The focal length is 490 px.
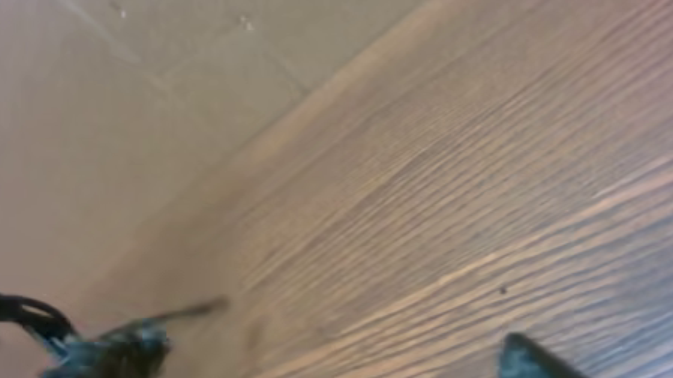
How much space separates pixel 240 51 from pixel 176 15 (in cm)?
8.5

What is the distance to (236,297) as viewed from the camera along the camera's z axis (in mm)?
435

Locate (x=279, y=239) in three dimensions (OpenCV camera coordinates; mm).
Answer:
(-52, 46, 447)

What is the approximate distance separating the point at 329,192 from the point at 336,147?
6.1 cm

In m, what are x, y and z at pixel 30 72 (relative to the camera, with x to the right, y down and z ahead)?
(-0.391, -0.149, 0.609)

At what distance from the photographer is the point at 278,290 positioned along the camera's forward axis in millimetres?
398

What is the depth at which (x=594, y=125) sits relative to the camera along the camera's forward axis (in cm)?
27.9

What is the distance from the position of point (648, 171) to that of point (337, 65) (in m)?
0.422

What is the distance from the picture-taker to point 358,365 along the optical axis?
0.290 metres

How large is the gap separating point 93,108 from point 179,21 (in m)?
0.178

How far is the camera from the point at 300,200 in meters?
0.464

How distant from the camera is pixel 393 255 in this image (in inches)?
12.91

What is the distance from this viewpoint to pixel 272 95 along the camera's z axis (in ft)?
2.066

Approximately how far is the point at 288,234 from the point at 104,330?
326 millimetres

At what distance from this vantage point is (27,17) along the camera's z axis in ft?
1.864

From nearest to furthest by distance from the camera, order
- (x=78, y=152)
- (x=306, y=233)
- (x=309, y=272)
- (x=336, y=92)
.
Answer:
(x=309, y=272), (x=306, y=233), (x=336, y=92), (x=78, y=152)

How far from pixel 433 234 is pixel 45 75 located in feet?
1.824

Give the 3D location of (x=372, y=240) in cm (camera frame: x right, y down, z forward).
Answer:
(2.6, 3.7, 35.2)

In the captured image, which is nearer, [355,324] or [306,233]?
[355,324]

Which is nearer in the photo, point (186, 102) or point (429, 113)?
point (429, 113)

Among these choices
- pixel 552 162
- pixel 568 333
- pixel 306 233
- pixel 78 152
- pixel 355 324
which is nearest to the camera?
pixel 568 333

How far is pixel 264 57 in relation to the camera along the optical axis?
0.600 meters
